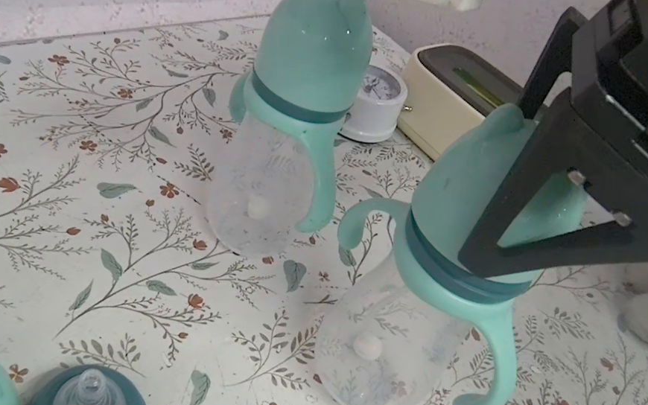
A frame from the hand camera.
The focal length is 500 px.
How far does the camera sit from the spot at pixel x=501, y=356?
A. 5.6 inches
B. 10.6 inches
B. 10.6 inches
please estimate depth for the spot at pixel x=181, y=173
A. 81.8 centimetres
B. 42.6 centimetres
B. 42.6 centimetres
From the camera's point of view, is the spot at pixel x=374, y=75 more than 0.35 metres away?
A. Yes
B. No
A. Yes
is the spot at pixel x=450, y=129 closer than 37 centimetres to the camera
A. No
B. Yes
A. No
